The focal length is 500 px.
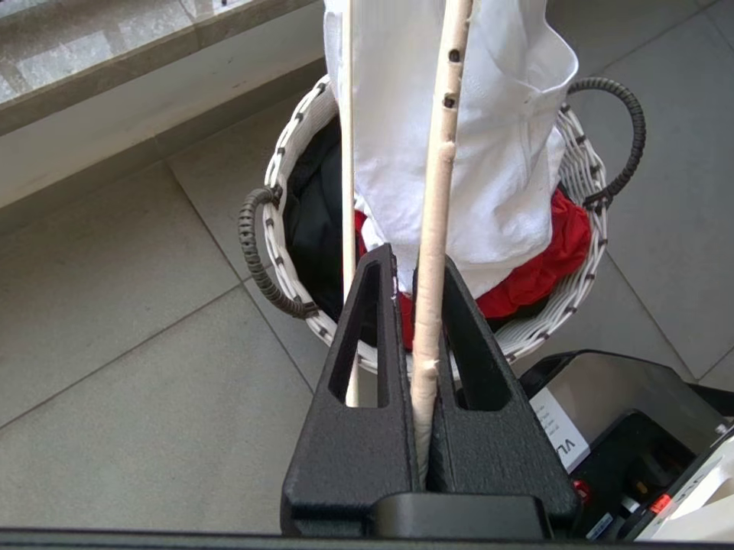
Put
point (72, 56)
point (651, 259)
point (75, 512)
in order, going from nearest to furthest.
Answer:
point (72, 56), point (75, 512), point (651, 259)

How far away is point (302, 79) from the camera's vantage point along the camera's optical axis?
826 mm

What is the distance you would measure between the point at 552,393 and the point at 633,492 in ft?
0.533

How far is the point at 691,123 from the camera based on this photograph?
1.048m

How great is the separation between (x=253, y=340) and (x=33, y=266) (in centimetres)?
32.9

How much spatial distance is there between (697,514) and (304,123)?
1.488 feet

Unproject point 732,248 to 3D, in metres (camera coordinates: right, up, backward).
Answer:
(0.732, 0.053, -1.015)

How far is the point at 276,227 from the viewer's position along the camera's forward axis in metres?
0.481

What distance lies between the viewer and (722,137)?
41.78 inches

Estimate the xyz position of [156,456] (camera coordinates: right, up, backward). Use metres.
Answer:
(-0.300, -0.258, -0.703)

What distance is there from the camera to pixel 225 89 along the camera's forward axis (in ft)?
2.399

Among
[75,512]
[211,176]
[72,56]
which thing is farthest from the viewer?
[211,176]

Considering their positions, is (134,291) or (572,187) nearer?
(572,187)

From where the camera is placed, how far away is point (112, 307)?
28.54 inches

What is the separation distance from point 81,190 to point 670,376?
33.44 inches

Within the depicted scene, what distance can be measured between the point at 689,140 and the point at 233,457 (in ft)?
3.484

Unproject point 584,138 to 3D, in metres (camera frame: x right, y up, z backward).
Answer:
(0.240, 0.151, -0.560)

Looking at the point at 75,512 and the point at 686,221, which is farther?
the point at 686,221

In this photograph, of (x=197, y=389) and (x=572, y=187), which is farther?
(x=197, y=389)

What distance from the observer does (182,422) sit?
719 mm

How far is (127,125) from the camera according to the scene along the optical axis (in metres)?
0.666

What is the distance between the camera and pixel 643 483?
606 mm

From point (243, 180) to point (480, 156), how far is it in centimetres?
50.8
